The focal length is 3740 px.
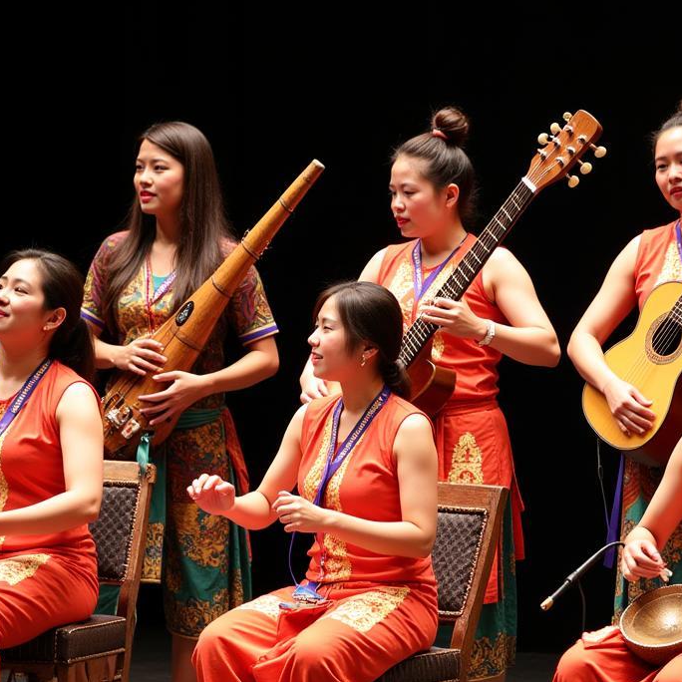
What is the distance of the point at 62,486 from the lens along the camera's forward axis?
28.5 feet

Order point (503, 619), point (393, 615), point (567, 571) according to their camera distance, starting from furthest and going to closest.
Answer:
1. point (567, 571)
2. point (503, 619)
3. point (393, 615)

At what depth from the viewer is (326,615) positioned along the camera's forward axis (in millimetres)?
7887

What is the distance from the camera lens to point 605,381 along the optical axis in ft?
28.3

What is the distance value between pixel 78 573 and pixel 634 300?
1526mm

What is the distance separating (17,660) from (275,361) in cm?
176

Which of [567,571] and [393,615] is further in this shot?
[567,571]

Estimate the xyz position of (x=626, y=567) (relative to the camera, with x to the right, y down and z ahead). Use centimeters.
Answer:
(57, 45, 750)

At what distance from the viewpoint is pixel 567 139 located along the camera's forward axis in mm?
9363

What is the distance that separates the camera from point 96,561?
29.5 feet

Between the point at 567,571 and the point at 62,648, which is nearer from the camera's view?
the point at 62,648

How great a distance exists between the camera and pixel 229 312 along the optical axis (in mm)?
10064

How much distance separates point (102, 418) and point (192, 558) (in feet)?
2.83

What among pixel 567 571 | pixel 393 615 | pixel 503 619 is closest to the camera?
pixel 393 615

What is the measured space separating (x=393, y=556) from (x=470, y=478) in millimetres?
1184

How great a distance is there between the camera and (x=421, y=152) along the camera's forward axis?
9353 millimetres

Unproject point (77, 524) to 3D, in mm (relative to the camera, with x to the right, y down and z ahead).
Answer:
(-596, 416, 8453)

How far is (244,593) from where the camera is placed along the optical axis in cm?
1010

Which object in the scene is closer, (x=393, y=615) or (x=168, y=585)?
(x=393, y=615)

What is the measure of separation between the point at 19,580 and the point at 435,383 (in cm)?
122

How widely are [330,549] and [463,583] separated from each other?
0.50 meters

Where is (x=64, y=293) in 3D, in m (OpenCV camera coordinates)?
(-0.65, -0.11, 8.80)

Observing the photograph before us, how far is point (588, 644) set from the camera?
7.44 metres
